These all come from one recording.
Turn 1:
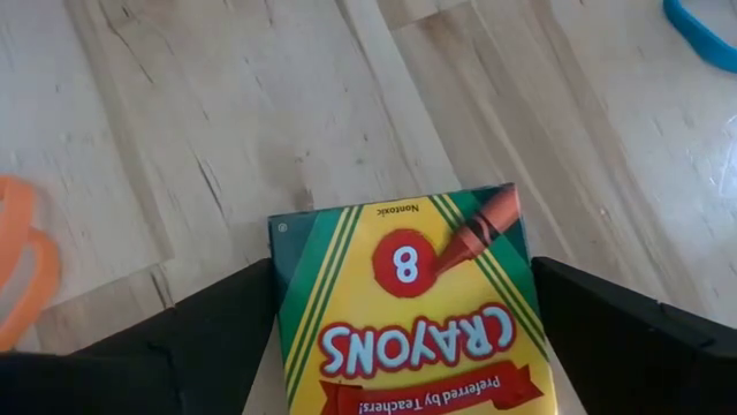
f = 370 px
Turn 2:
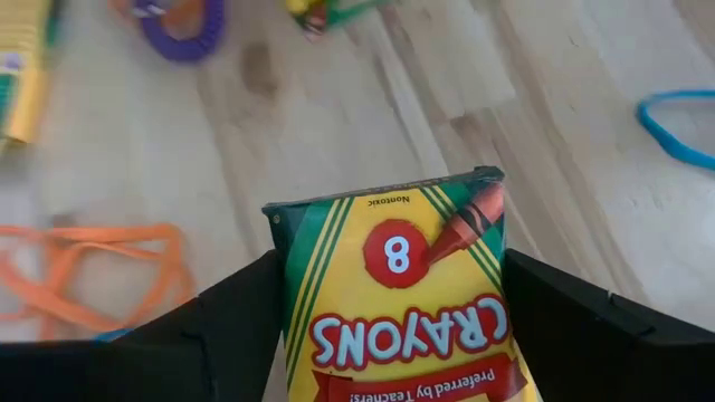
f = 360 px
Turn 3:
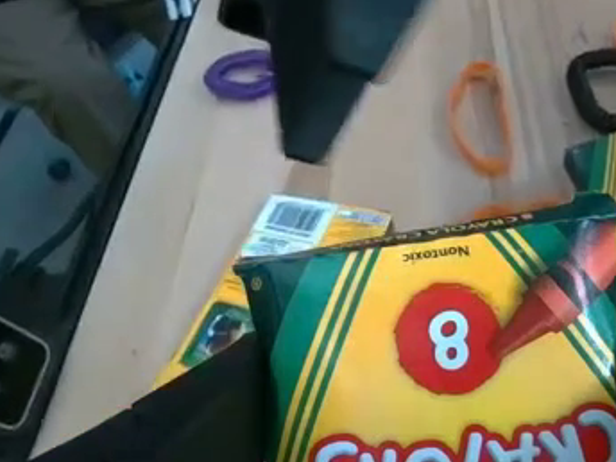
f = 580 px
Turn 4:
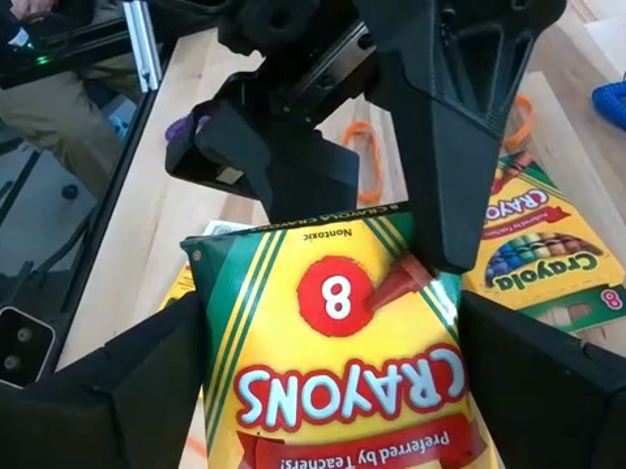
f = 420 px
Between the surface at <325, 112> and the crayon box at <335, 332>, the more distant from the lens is the surface at <325, 112>.
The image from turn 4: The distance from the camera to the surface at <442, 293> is 9.5cm.
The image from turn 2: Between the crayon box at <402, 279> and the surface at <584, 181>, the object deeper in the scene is the surface at <584, 181>.
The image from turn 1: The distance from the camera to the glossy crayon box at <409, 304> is 8.9cm.
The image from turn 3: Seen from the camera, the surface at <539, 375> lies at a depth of 8.8cm.
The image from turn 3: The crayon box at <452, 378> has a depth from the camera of 9.0cm.
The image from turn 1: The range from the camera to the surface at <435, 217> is 9.3cm.
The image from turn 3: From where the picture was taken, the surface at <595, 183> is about 24.2cm away.
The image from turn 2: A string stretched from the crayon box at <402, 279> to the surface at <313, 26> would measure 14.2cm.
